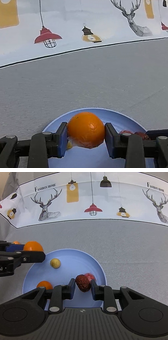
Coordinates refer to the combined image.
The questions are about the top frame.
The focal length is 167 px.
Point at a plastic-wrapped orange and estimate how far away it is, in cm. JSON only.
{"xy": [85, 129], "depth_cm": 13.1}
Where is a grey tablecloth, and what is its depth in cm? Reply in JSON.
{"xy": [92, 79], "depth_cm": 37.2}
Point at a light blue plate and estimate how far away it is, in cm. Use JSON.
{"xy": [124, 119], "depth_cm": 28.4}
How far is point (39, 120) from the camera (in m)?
0.27
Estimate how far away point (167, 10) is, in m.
0.79
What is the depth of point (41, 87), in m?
0.32
